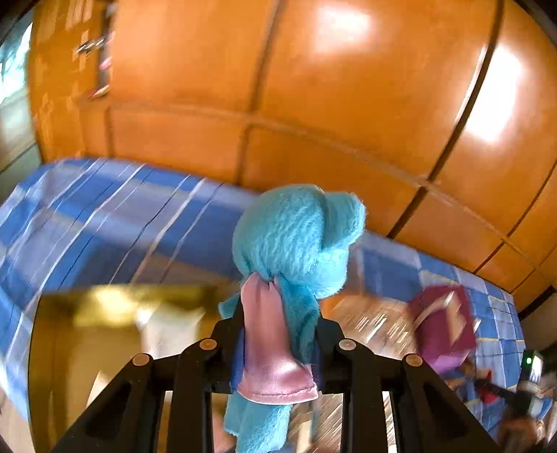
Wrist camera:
the purple card at pixel x=441, y=327 distance from viewpoint (centimetres):
19.0
the fluffy turquoise soft toy at pixel x=296, y=243 distance from viewpoint (centimetres):
10.4
the gold open box at pixel x=95, y=334 distance from viewpoint (centimetres):
20.0
the point at x=368, y=88 distance from viewpoint (centimetres):
31.3
the point at x=114, y=187 distance from viewpoint (centimetres):
40.1
the point at x=381, y=139 distance from viewpoint (centimetres):
36.9
